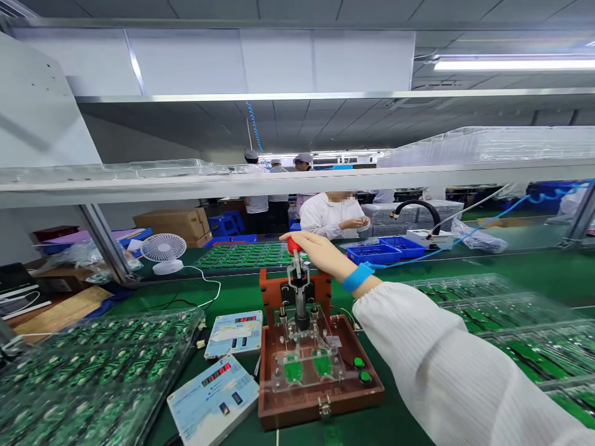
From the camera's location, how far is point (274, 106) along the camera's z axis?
10.998ft

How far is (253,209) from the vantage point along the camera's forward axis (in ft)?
11.23

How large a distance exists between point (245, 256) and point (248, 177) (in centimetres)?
74.4

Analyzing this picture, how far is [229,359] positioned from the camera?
0.41 meters

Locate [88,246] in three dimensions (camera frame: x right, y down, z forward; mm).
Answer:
(-837, 123, 802)

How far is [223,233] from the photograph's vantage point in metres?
3.09

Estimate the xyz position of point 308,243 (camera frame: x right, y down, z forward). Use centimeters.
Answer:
(1.7, 4.4, 30.4)

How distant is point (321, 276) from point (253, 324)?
303 mm

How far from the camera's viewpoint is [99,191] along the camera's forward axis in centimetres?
38.7

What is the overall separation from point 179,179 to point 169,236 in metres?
0.67

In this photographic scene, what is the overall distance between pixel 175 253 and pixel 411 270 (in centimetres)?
123.4

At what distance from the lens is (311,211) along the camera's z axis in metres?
1.17

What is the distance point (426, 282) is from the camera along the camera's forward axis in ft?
1.89

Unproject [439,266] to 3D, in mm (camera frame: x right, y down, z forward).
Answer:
(770, 314, 1026)

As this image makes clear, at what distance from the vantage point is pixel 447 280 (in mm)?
579

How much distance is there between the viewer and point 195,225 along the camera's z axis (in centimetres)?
227.9

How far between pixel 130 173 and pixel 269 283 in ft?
1.14
